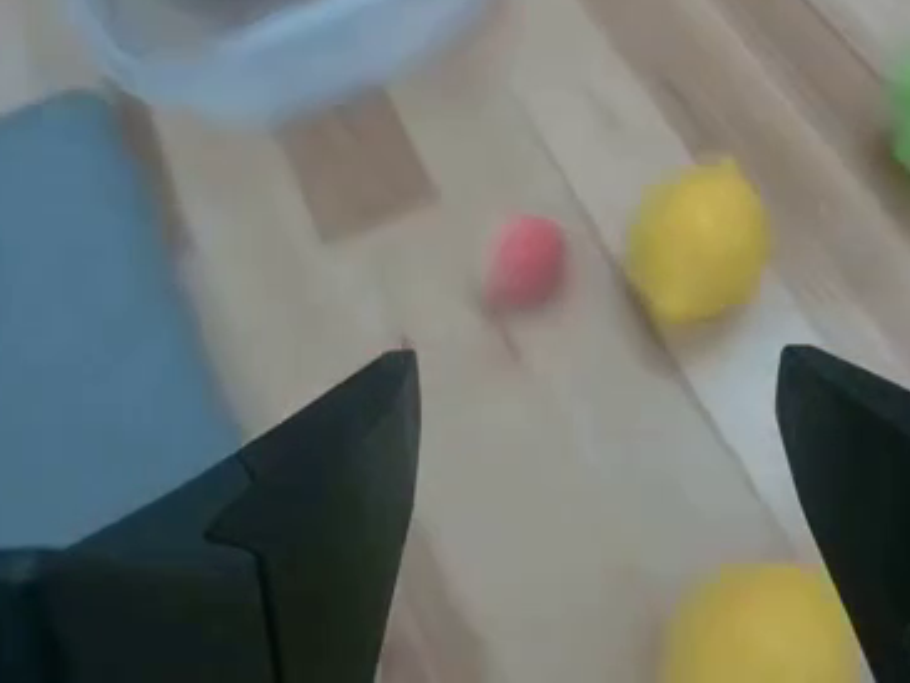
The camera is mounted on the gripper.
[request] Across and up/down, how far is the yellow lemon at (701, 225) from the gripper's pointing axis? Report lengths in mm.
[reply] right 41 millimetres, then down 25 millimetres
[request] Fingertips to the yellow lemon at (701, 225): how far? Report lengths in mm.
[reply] 140 millimetres
